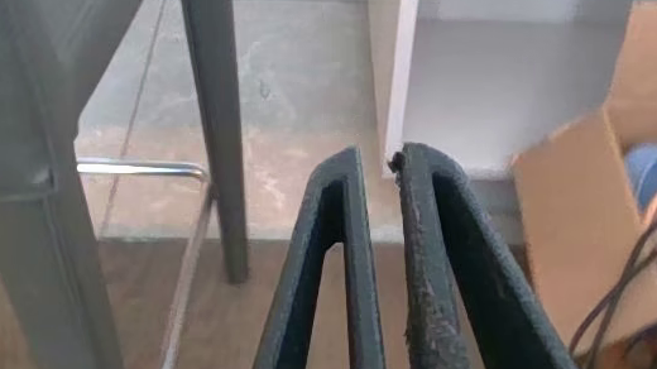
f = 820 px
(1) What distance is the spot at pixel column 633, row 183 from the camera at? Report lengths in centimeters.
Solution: 85.9 centimeters
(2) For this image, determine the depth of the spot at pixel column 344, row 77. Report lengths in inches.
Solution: 49.9 inches
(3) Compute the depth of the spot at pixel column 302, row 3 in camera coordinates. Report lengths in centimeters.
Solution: 141.9 centimeters
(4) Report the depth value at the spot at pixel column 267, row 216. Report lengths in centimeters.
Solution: 104.6 centimeters
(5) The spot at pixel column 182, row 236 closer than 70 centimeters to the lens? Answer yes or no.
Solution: no
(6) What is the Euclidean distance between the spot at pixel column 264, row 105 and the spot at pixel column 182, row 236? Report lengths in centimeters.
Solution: 28.6 centimeters
